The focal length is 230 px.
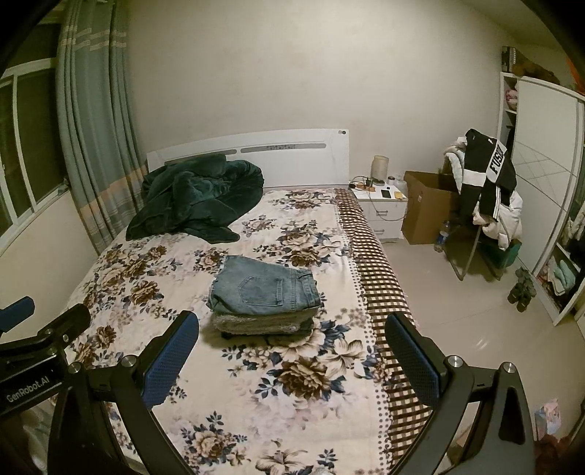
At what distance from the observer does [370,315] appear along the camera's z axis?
752 millimetres

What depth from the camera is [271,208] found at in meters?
1.494

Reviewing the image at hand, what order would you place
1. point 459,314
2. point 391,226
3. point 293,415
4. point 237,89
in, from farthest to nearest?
point 391,226, point 237,89, point 459,314, point 293,415

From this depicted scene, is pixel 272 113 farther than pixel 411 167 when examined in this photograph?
No

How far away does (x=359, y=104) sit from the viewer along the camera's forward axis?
1.472 m

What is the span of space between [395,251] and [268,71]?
1822mm

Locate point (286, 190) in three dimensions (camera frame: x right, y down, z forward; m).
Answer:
(-0.029, -0.455, 1.747)

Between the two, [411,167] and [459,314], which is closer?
[459,314]

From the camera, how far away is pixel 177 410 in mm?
494

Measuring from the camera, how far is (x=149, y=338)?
690 mm

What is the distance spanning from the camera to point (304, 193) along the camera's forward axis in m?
1.684

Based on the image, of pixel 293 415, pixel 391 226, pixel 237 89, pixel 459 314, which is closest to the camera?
pixel 293 415

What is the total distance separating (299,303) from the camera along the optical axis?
0.609m

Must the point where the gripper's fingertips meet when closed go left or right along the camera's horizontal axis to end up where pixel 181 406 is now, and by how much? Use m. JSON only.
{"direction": "left", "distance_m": 0.334}

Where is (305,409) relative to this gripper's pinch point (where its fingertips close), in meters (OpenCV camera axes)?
(0.042, 0.417, 0.383)

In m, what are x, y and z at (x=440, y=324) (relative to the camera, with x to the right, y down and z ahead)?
(1.006, 0.511, 1.193)

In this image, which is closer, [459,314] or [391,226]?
[459,314]

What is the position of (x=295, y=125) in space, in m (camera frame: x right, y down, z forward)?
(0.049, -0.977, 1.602)

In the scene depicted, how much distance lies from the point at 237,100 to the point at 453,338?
91.15 inches

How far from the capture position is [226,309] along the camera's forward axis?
596mm

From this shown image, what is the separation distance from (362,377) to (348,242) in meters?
0.717

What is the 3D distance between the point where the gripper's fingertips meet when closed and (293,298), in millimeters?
506

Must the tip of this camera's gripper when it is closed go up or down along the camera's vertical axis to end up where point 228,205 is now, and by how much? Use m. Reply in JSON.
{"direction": "up", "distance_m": 0.308}

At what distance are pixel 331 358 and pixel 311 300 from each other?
0.215 meters

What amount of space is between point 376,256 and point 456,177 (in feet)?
3.613

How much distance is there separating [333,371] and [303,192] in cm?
136.3

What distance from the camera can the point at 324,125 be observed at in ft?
5.248
